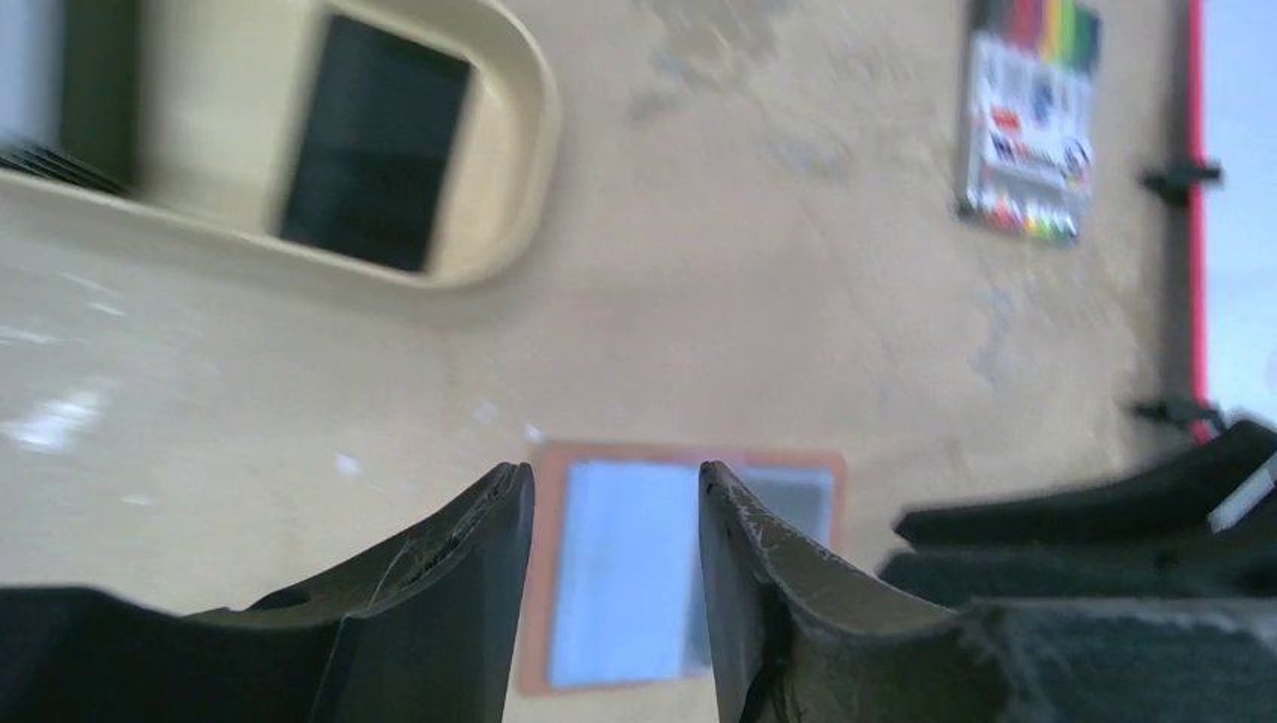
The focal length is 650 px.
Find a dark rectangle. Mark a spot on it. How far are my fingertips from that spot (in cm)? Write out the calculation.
Where the fingertips would meet: pixel (614, 477), depth ≈ 14.8 cm
Dark rectangle: pixel (387, 98), depth ≈ 23.9 cm
Forward = object depth - fingertip depth = 23.9 - 14.8 = 9.1 cm
Right of the fingertips ≈ -8.9 cm
Down from the fingertips ≈ -12.5 cm
Distance = √(forward² + right² + down²) = √(9.1² + (-8.9)² + (-12.5)²) = 17.8 cm
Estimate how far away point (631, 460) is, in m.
0.282
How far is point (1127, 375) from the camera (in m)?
0.424
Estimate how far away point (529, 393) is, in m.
0.266
